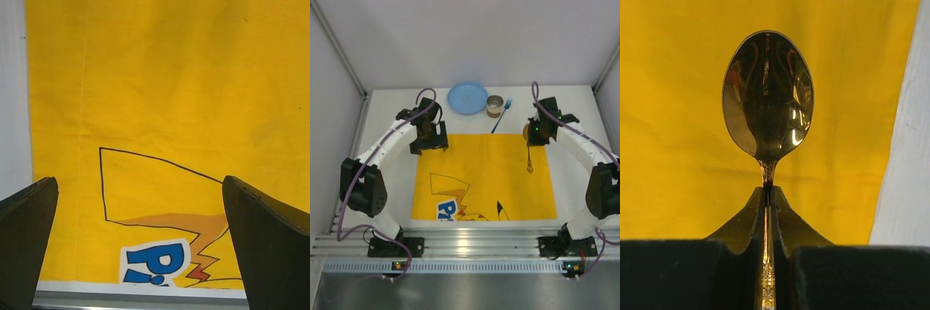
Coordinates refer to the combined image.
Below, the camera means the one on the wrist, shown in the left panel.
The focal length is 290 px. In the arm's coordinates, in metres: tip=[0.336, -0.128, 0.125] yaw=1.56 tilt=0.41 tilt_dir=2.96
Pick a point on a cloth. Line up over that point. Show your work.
Cloth: pixel (193, 80)
Where the gripper would land: (131, 112)
Offset right in the picture: about 0.051 m
Offset up in the picture: about 0.028 m
Picture right, in the arm's axes = (cos(yaw), sin(yaw)) = (cos(1.56), sin(1.56)) = (0.011, 1.000)
Picture up, in the arm's axes = (-sin(yaw), cos(yaw)) = (-1.000, 0.011)
Move = offset right * picture right + offset up * picture up = 0.051 * (0.011, 1.000) + 0.028 * (-1.000, 0.011) = (-0.027, 0.051) m
New position = tip + move = (0.336, -0.128) + (-0.027, 0.051) = (0.309, -0.077) m
Distance to move = sqrt((-0.027)^2 + 0.051^2) = 0.058 m
Lined up already (within 0.02 m)? 0.058 >= 0.02, so no
